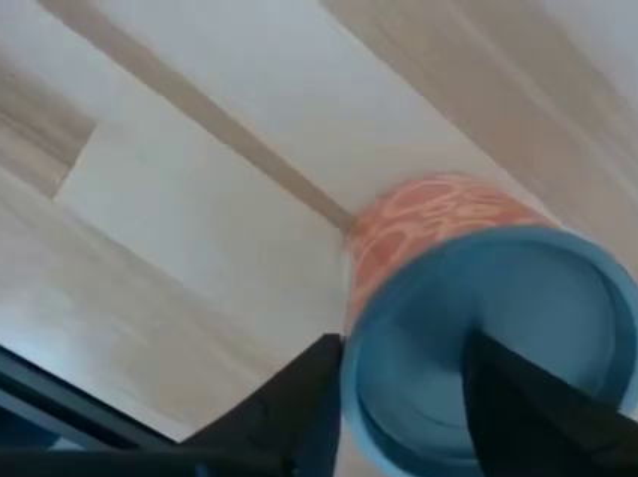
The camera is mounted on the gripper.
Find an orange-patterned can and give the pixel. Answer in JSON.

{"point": [544, 306]}

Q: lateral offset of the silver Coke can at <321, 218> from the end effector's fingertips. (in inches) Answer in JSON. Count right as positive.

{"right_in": null}

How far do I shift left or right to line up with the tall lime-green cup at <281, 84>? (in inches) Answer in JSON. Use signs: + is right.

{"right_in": null}

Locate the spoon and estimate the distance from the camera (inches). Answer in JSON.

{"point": null, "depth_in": null}

